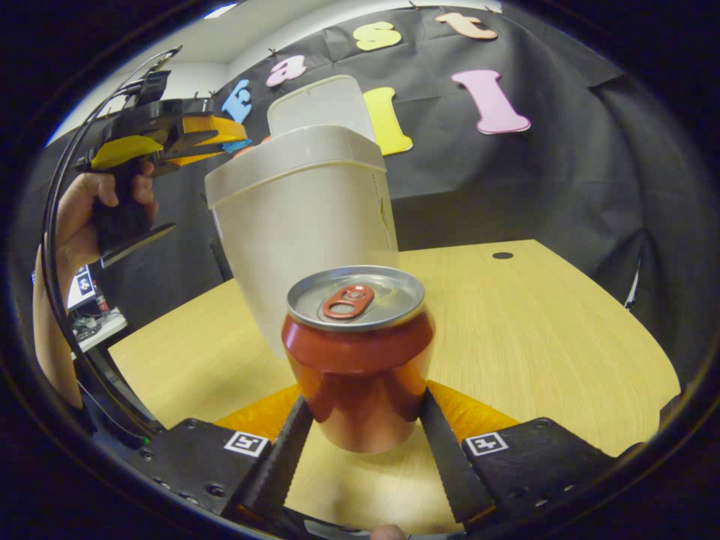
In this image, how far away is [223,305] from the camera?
23.41 inches

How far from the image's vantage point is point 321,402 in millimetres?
89

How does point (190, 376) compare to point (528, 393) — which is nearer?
point (528, 393)

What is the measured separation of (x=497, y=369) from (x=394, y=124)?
2.482ft

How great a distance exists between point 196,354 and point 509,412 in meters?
0.485

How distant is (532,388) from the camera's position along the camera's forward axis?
0.152m

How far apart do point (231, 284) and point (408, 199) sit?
72.5 centimetres

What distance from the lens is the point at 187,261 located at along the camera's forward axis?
3.264 ft

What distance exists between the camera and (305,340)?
81mm

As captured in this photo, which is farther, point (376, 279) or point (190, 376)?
point (190, 376)

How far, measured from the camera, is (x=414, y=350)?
0.081 m

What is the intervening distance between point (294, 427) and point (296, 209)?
0.648 ft

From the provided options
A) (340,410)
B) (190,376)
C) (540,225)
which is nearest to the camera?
(340,410)

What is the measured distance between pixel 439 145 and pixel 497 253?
38.3cm

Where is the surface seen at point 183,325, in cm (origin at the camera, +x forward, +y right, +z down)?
(49.7, -48.0, 16.4)

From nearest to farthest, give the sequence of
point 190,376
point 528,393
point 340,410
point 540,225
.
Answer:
point 340,410 → point 528,393 → point 190,376 → point 540,225

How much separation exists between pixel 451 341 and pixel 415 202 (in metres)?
0.527

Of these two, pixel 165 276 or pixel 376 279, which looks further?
pixel 165 276

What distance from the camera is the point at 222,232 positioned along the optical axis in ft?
0.832

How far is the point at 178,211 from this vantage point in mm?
928

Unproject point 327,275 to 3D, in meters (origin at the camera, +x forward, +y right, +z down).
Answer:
(0.111, -0.015, 0.003)

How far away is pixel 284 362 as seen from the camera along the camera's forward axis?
0.960 ft

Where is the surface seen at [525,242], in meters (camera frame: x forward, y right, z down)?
(0.572, 0.482, -0.097)
